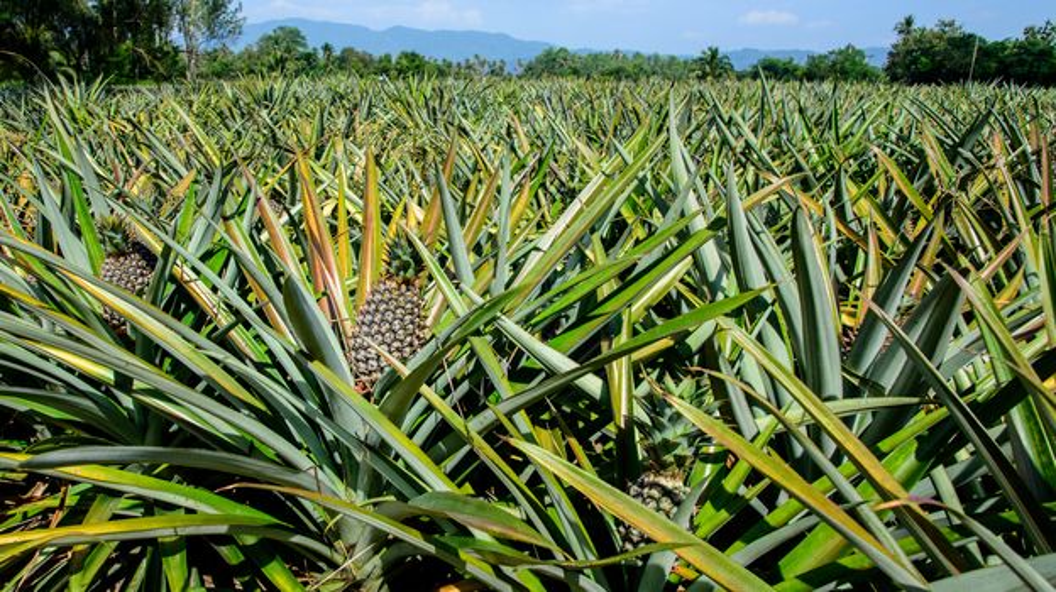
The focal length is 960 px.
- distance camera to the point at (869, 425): 1.52 m
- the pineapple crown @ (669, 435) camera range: 1.49 m
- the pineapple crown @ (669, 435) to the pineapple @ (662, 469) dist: 0.06 m
